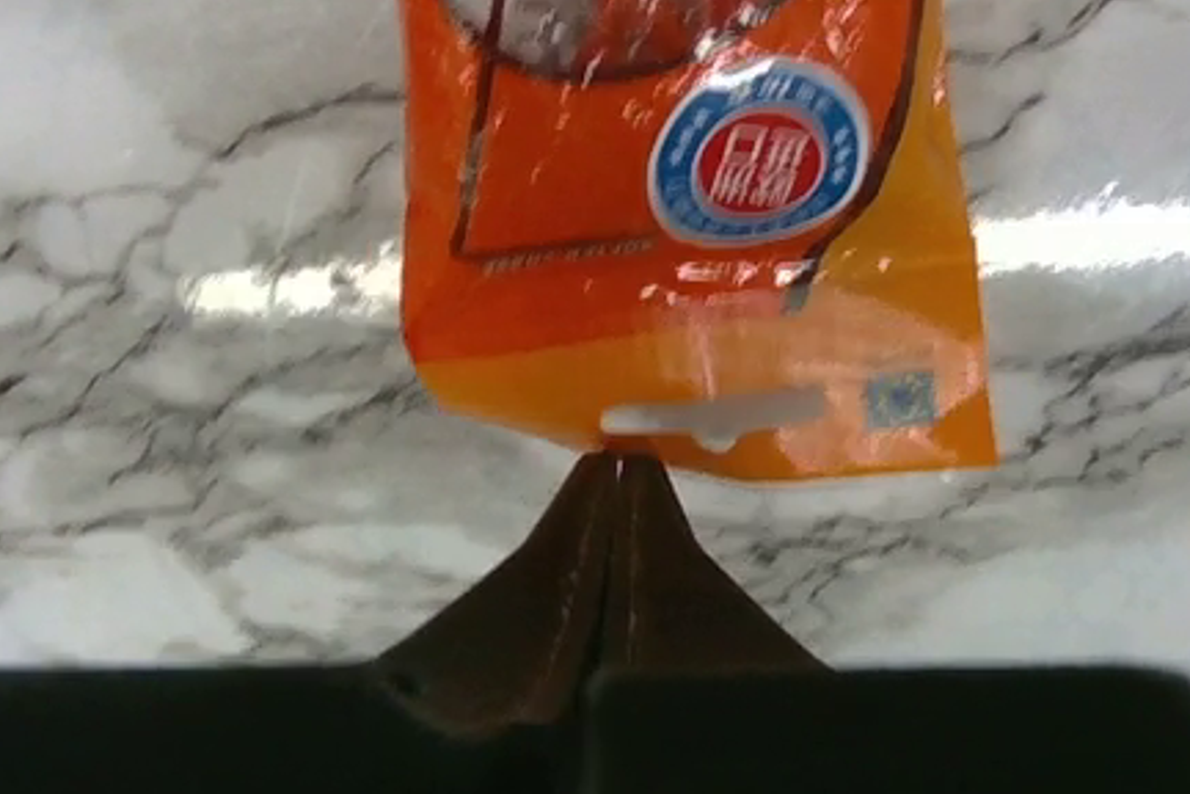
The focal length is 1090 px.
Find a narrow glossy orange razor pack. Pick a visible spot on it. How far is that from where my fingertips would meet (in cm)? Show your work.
Where the fingertips would meet: pixel (621, 477), depth ≈ 14.9 cm
Narrow glossy orange razor pack: pixel (673, 81), depth ≈ 11.0 cm
Forward = object depth - fingertip depth = 11.0 - 14.9 = -3.9 cm
Right of the fingertips ≈ 0.7 cm
Down from the fingertips ≈ -4.5 cm
Total distance = √(forward² + right² + down²) = √((-3.9)² + 0.7² + (-4.5)²) = 6.0 cm
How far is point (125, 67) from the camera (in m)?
0.148
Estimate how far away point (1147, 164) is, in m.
0.139
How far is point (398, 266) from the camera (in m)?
0.156
